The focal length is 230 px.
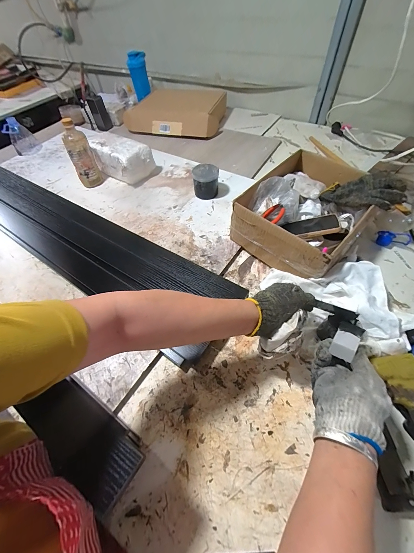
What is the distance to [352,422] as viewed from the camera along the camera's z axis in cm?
26.6

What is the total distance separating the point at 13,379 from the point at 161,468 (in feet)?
0.976

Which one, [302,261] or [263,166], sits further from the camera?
[263,166]

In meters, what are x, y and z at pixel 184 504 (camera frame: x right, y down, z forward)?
(-0.032, 0.326, 0.340)

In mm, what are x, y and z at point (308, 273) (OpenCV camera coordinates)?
(220, -7, 505)

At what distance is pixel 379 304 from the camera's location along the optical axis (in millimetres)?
454

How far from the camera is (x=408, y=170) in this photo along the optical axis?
701 mm

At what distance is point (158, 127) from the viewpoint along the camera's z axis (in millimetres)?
1015

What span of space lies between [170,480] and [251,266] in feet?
1.456

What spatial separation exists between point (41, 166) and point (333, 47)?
1.240m

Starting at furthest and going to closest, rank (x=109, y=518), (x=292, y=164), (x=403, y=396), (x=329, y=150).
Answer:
(x=329, y=150) → (x=292, y=164) → (x=403, y=396) → (x=109, y=518)

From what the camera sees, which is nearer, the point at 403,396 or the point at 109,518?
the point at 109,518

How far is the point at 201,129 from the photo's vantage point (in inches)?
37.77

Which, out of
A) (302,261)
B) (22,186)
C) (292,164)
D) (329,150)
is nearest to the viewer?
(302,261)

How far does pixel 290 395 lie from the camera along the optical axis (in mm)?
419

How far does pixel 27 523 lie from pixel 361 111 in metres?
1.323

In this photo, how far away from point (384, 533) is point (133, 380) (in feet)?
1.361

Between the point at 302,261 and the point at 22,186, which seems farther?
the point at 22,186

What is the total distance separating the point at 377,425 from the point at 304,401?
0.539ft

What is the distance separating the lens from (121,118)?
115.1 centimetres

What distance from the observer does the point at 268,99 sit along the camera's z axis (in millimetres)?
1109

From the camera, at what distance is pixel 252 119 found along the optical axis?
1.098m

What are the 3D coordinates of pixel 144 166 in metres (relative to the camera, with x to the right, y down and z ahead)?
(-0.217, -0.384, 0.798)
